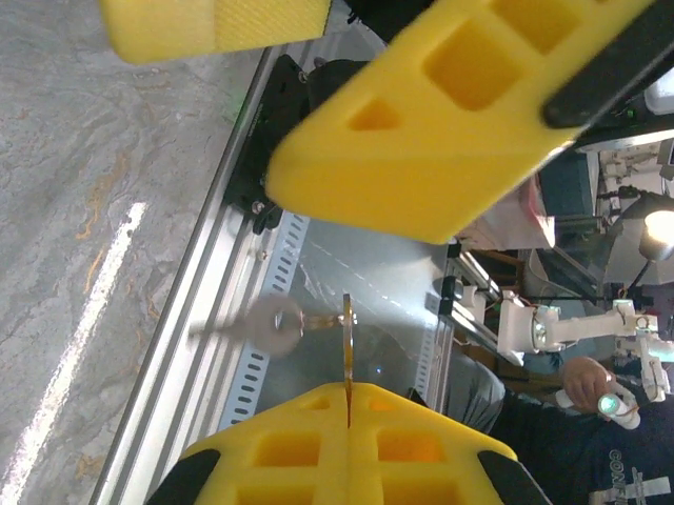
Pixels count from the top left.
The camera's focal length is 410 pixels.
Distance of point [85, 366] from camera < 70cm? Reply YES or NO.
YES
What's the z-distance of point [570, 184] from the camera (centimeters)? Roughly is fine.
Looks like 82cm.
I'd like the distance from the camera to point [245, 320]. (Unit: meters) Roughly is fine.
Roughly 0.42m.
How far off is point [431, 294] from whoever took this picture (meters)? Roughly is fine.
0.76m.
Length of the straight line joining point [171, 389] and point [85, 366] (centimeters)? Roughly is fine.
approx 8cm
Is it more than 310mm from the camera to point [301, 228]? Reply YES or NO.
YES
